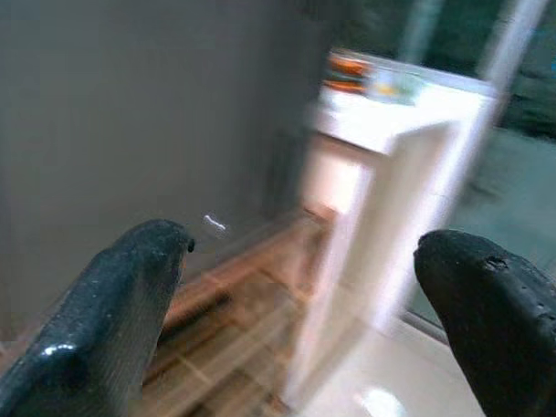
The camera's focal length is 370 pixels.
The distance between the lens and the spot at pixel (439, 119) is 0.993 m.
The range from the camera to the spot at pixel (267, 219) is 0.571 m.
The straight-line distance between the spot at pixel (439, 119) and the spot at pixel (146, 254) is 1.057 m.
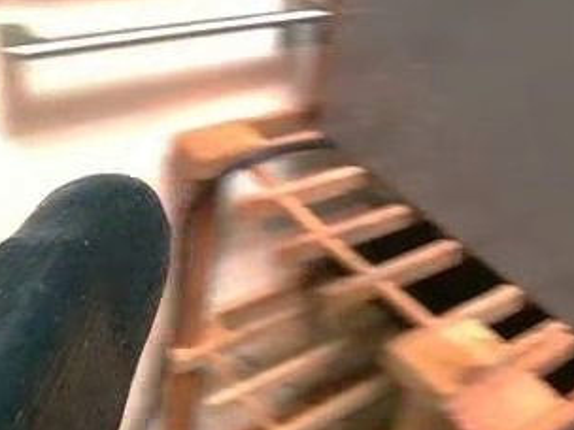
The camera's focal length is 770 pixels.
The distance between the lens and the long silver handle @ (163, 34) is 0.421 m.
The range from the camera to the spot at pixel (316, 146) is 0.507 m.
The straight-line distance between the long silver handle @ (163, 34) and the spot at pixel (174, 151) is 0.096 m.
